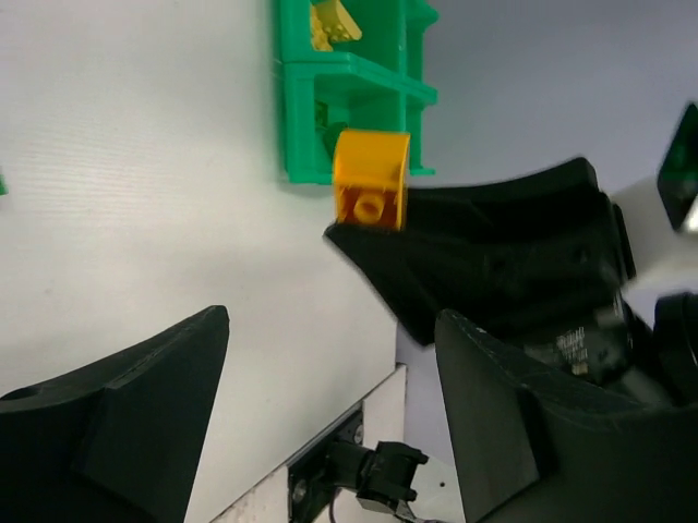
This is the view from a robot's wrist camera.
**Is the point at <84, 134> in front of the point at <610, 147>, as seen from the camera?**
yes

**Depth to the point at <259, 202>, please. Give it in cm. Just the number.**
44.2

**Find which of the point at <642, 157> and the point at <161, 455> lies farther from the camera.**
point at <642, 157>

